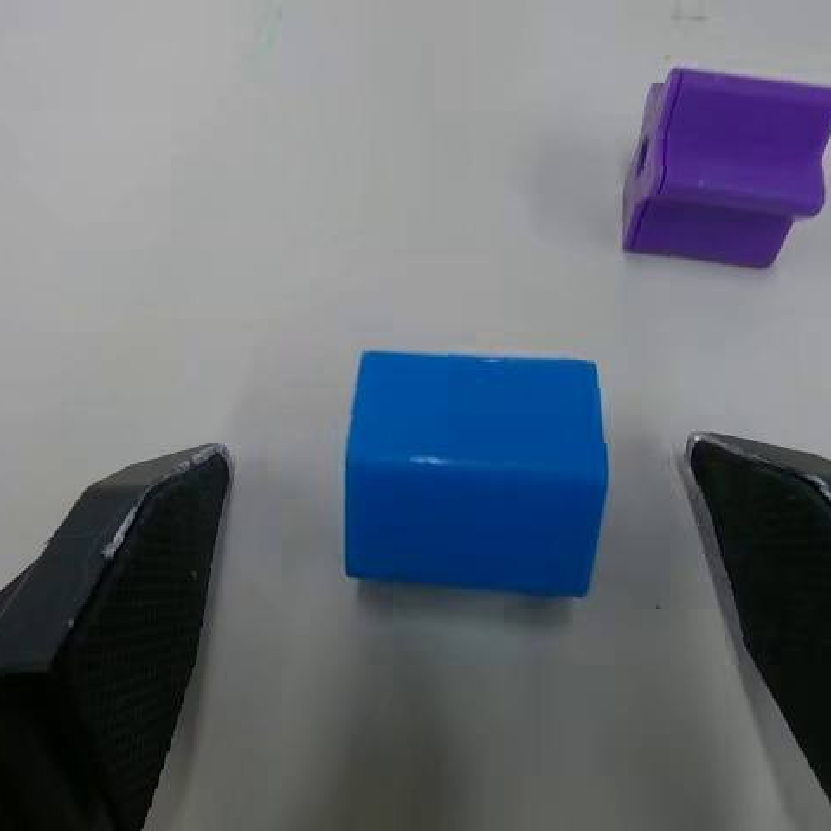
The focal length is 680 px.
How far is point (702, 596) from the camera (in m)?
0.09
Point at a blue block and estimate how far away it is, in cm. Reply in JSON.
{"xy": [475, 471], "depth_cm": 7.8}
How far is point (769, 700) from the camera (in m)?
0.09
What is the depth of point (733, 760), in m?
0.08
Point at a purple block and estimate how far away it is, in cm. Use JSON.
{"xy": [729, 165], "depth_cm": 11.4}
